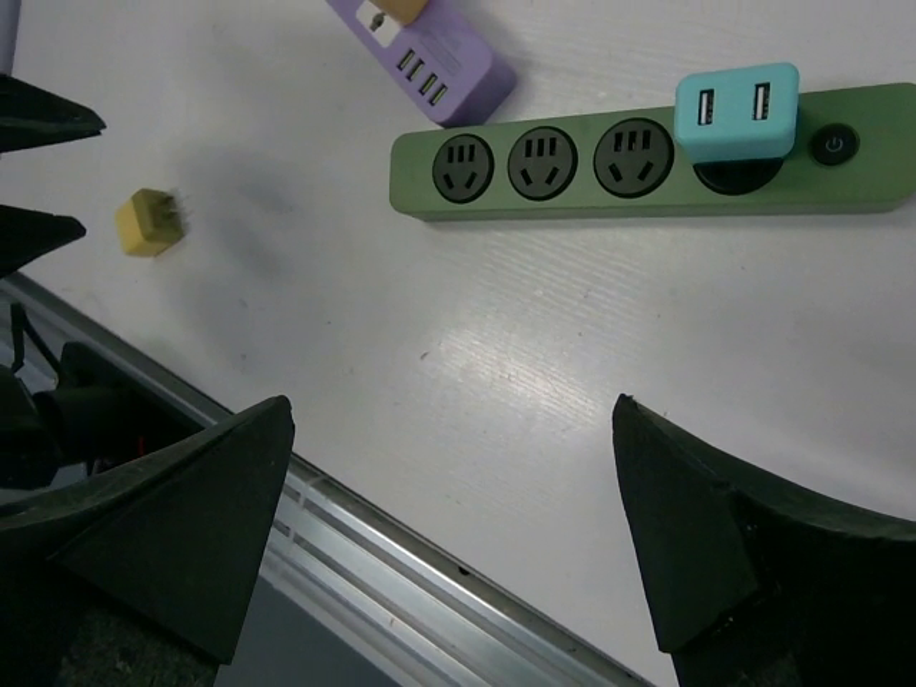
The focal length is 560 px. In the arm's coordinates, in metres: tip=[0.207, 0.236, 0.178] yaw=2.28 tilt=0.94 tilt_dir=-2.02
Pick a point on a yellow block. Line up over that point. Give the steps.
Yellow block: pixel (148, 221)
Where the gripper would land: (615, 363)
Error right in the picture ~ -0.356 m
Error up in the picture ~ 0.098 m
Picture right, in the arm's axes = (cos(yaw), sin(yaw)) = (cos(2.28), sin(2.28)) = (-0.651, 0.759)
Picture up, in the arm's axes = (-sin(yaw), cos(yaw)) = (-0.759, -0.651)
Move = error right * picture right + error up * picture up = -0.356 * (-0.651, 0.759) + 0.098 * (-0.759, -0.651) = (0.157, -0.334) m
Target = tip + move = (0.207, 0.236) + (0.157, -0.334) = (0.364, -0.098) m
Distance to move = sqrt(0.157**2 + (-0.334)**2) = 0.369 m
Lined up before moving (within 0.02 m)? 0.369 >= 0.02, so no
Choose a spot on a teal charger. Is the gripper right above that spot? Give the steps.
Teal charger: pixel (736, 115)
Where the gripper would land: (615, 363)
Error right in the picture ~ 0.061 m
Error up in the picture ~ 0.096 m
Picture right, in the arm's axes = (cos(yaw), sin(yaw)) = (cos(2.28), sin(2.28)) = (-0.651, 0.759)
Picture up, in the arm's axes = (-sin(yaw), cos(yaw)) = (-0.759, -0.651)
Move = error right * picture right + error up * picture up = 0.061 * (-0.651, 0.759) + 0.096 * (-0.759, -0.651) = (-0.113, -0.016) m
Target = tip + move = (0.207, 0.236) + (-0.113, -0.016) = (0.094, 0.220) m
Distance to move = sqrt((-0.113)**2 + (-0.016)**2) = 0.114 m
Lined up (within 0.02 m)? 0.114 >= 0.02, so no
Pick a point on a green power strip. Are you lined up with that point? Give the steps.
Green power strip: pixel (876, 179)
Where the gripper would land: (615, 363)
Error right in the picture ~ 0.109 m
Error up in the picture ~ 0.079 m
Picture right, in the arm's axes = (cos(yaw), sin(yaw)) = (cos(2.28), sin(2.28)) = (-0.651, 0.759)
Picture up, in the arm's axes = (-sin(yaw), cos(yaw)) = (-0.759, -0.651)
Move = error right * picture right + error up * picture up = 0.109 * (-0.651, 0.759) + 0.079 * (-0.759, -0.651) = (-0.131, 0.031) m
Target = tip + move = (0.207, 0.236) + (-0.131, 0.031) = (0.076, 0.267) m
Distance to move = sqrt((-0.131)**2 + 0.031**2) = 0.135 m
Lined up (within 0.02 m)? 0.135 >= 0.02, so no
